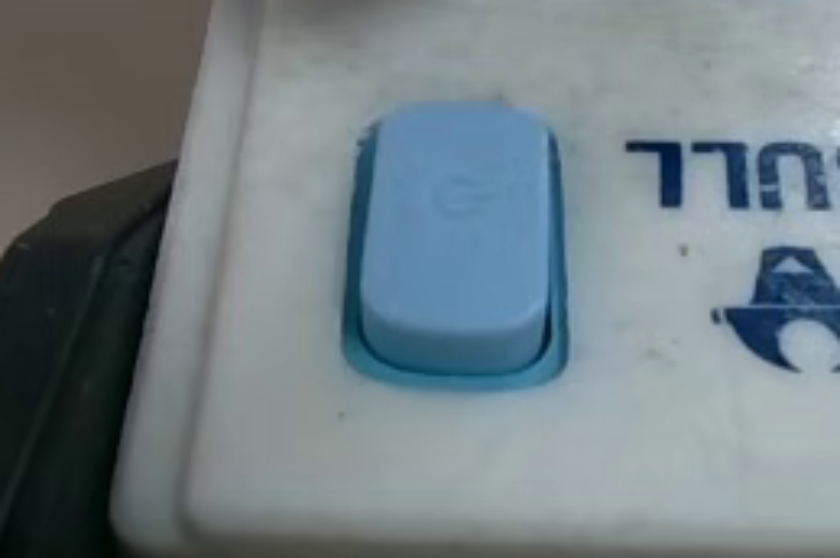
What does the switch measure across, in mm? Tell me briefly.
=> Probably around 11 mm.
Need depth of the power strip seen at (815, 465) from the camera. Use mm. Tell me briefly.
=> Depth: 69 mm.
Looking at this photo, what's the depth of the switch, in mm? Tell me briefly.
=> 76 mm.
